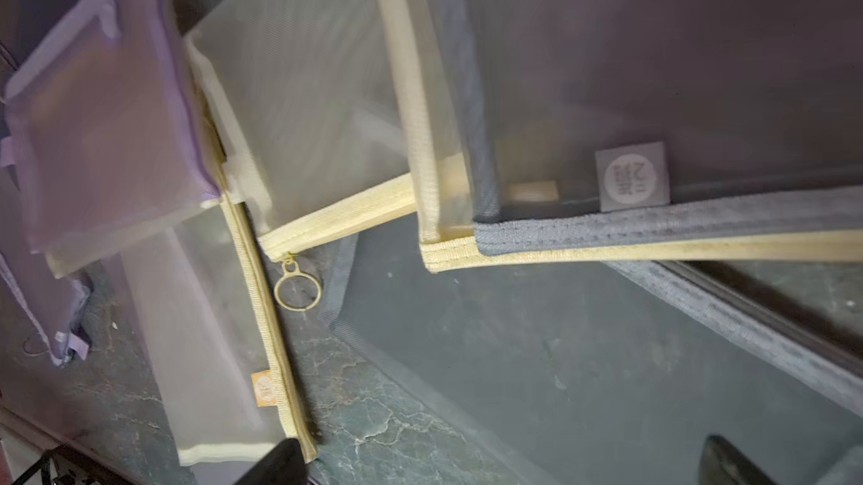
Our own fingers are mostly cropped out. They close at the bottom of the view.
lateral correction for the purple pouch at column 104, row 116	Left by 9.4 inches.
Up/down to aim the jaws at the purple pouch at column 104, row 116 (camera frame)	Up.
